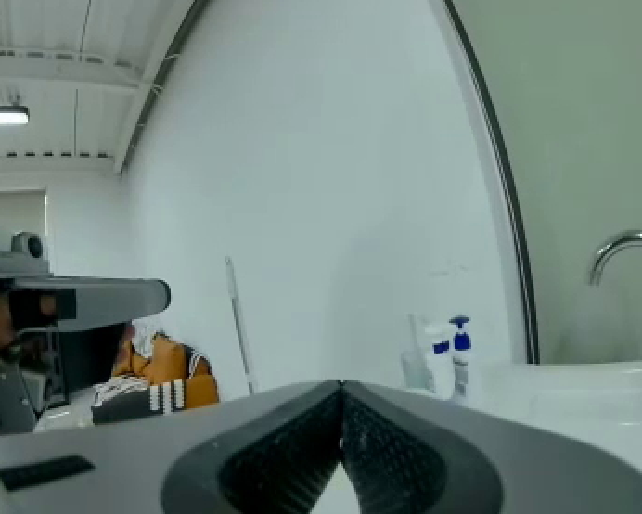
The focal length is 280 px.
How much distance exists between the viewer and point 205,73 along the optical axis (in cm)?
133.2

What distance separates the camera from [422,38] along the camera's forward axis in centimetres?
49.5

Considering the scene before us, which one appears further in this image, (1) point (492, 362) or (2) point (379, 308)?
(2) point (379, 308)

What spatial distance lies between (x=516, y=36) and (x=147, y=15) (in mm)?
2188

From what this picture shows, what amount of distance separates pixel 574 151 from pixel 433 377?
1.837 ft

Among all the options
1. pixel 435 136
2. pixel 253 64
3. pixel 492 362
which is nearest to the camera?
pixel 492 362

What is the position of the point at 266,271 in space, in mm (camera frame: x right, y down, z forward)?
(-195, 53, 995)

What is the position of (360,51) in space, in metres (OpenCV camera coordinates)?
(0.093, -0.528, 0.615)

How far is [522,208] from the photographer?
0.545 meters

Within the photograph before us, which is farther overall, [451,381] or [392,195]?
[392,195]

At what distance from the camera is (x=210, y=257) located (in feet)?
4.439

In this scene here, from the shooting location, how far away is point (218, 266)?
1.298 meters

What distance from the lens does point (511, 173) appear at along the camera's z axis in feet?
1.806

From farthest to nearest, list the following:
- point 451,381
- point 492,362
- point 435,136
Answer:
point 435,136, point 492,362, point 451,381

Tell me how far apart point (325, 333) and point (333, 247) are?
0.252m

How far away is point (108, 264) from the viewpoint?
3.168 m

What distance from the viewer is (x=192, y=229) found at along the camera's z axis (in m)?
1.522

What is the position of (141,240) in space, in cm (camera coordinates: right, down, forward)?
(-187.4, -16.2, 271.7)

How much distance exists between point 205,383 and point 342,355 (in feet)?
3.730

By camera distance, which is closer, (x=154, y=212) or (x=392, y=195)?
(x=392, y=195)

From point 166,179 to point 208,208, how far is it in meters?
0.875

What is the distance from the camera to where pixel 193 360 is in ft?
5.235

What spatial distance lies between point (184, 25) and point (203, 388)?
2341 millimetres
